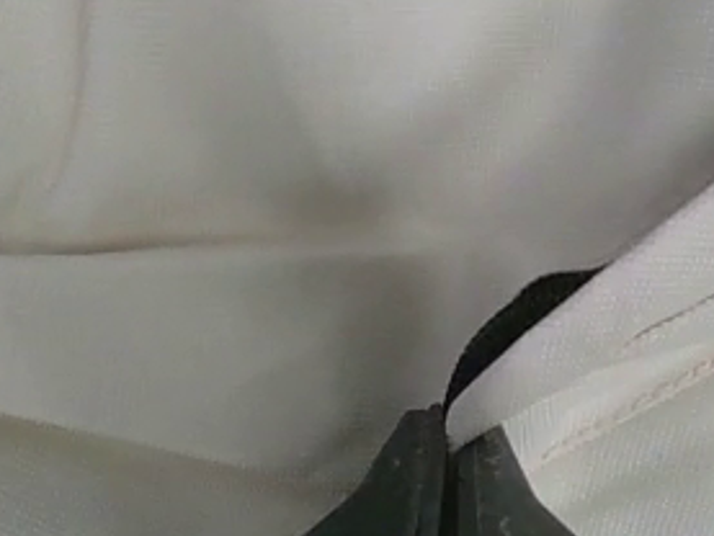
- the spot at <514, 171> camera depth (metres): 0.15
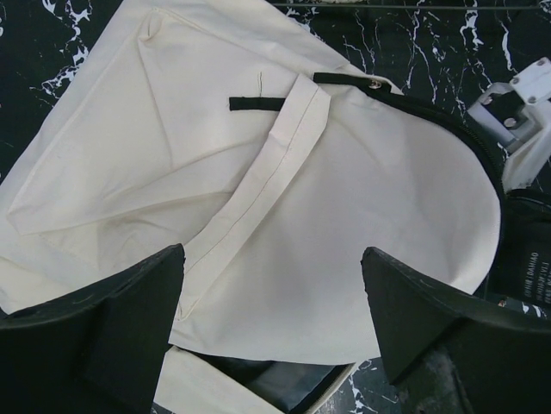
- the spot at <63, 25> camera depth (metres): 0.37
